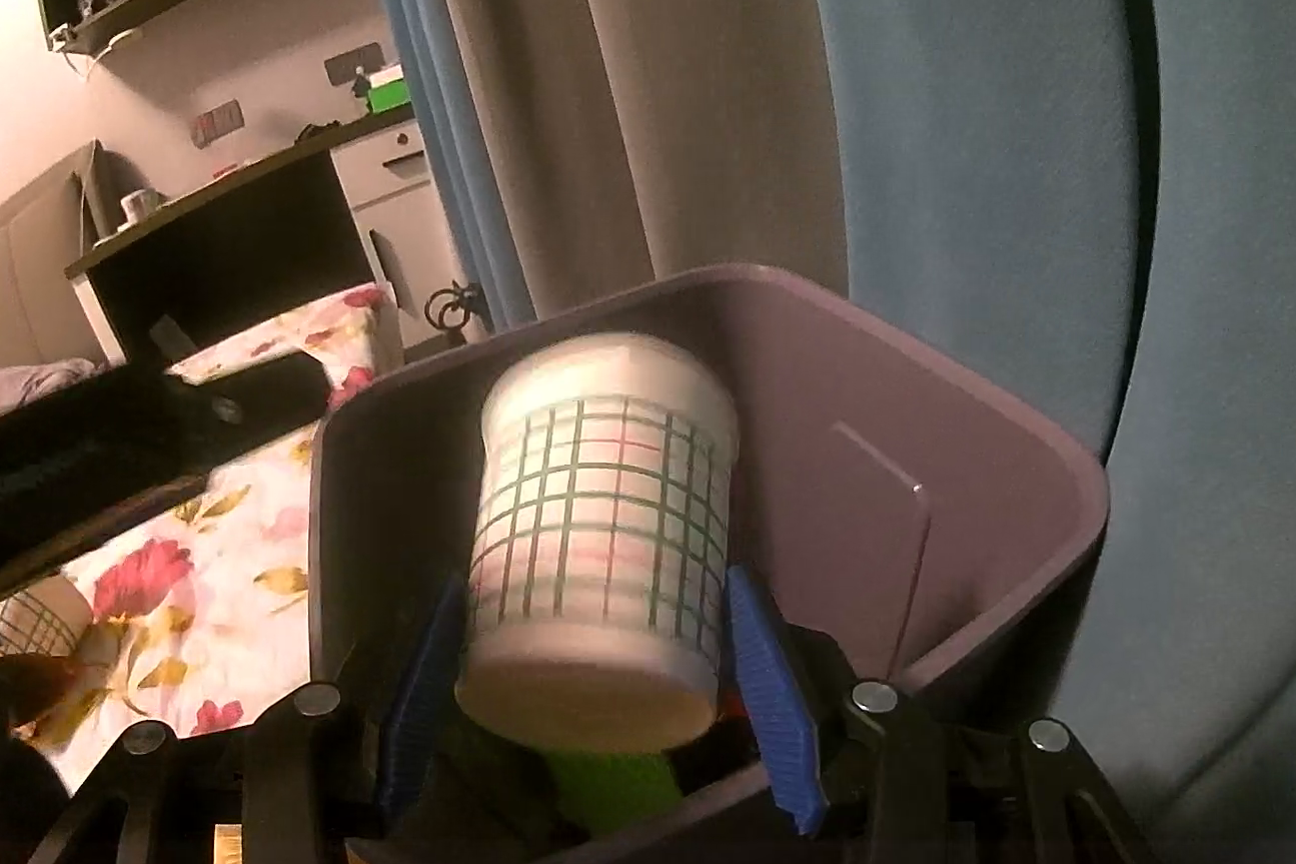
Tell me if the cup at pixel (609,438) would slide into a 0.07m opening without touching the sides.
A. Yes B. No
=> A
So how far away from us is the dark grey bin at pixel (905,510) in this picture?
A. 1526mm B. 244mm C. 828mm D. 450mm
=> B
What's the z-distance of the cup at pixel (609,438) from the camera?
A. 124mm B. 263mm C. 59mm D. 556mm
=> A
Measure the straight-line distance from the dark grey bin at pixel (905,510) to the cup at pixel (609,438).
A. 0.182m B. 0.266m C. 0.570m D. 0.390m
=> A
